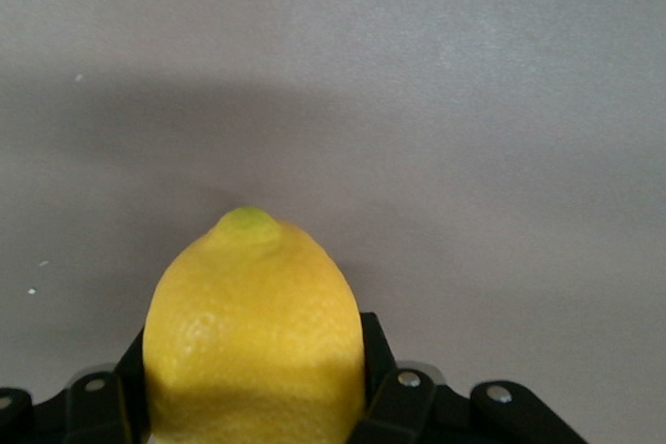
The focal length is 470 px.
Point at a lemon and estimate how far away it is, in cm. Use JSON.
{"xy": [252, 336], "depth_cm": 10.6}
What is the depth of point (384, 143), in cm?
19.3
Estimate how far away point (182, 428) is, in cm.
10.5
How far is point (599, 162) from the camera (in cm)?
19.2
